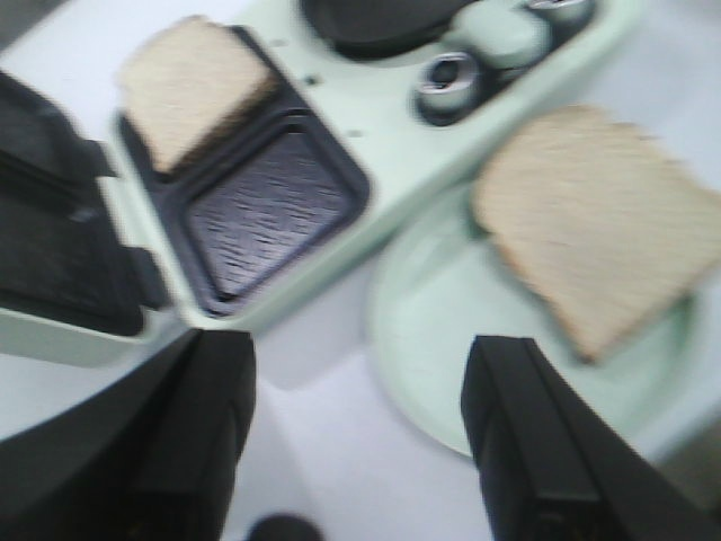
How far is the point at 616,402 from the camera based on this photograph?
30.5 centimetres

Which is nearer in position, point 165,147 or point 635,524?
point 635,524

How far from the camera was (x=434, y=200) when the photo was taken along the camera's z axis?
0.368 meters

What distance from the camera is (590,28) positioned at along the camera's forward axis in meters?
0.347

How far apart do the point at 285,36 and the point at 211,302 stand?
0.223 m

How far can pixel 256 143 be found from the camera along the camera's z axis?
40.2 cm

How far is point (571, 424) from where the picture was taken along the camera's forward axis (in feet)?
0.282

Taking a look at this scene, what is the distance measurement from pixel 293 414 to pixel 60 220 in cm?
18.9

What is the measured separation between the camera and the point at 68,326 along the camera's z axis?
0.896 ft

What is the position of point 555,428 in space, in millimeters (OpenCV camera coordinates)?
(30, 28, 85)

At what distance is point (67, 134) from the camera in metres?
0.405

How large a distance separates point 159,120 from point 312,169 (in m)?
0.130

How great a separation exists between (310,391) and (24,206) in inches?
8.06

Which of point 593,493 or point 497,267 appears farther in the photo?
point 497,267

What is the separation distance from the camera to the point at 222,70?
419 mm

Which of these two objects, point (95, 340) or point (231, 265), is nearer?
point (95, 340)

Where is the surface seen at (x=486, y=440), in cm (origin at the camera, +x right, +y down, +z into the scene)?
(2.2, 3.5, 9.9)

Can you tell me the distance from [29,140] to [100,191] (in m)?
0.053

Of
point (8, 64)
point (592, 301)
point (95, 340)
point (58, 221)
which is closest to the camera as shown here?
point (95, 340)

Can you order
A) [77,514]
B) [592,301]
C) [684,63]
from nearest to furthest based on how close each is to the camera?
[77,514] < [592,301] < [684,63]

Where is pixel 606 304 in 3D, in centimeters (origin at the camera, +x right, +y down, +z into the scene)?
(13.5, 3.3, 30.6)

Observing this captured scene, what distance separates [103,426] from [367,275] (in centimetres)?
31.8

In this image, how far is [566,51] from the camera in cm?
34.6
